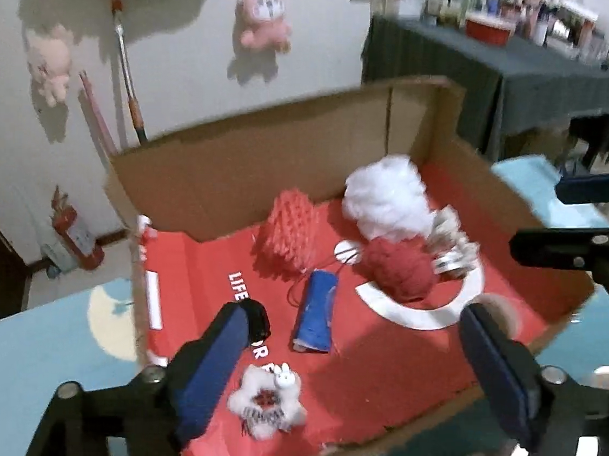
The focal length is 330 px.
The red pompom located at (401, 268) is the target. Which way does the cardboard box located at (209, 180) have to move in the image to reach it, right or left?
right

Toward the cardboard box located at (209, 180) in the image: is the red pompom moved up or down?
up

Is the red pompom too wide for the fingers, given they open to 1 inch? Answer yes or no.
yes

